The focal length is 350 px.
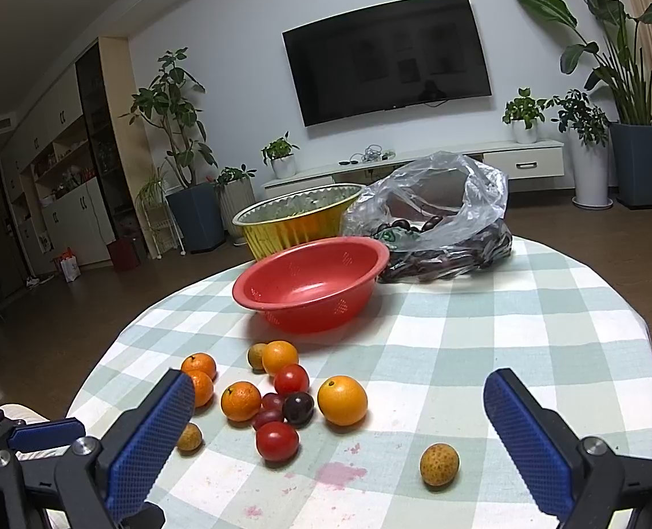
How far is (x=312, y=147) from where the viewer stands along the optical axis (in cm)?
255.9

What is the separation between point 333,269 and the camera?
0.506 meters

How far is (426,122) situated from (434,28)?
690mm

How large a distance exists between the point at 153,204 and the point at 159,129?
2.324ft

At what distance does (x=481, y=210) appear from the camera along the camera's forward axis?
0.372 metres

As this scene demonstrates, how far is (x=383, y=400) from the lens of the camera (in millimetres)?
270

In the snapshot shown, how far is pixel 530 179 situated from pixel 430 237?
2248 mm

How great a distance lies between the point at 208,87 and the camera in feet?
8.470

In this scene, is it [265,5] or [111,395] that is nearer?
[111,395]

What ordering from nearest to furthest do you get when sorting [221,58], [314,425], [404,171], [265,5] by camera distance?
[314,425] → [404,171] → [265,5] → [221,58]

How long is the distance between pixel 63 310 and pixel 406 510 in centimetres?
329.8

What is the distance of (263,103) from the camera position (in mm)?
2512

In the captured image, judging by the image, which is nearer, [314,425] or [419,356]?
[314,425]

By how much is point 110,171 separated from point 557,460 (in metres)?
3.783

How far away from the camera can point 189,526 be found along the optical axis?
0.181m

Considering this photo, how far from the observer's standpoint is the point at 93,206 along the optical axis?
3.184 m

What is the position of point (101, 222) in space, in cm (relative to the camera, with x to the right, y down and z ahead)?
(-243.3, -46.0, 321.9)

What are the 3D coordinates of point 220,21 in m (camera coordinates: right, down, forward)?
(-0.900, -2.031, 2.323)

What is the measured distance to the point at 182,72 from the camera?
7.626 ft

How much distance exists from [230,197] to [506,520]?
2.593 m

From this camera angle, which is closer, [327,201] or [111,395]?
[111,395]

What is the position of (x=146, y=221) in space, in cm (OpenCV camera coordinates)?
(-168.0, -41.2, 297.4)

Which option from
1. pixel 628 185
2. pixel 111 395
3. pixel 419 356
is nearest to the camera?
pixel 419 356
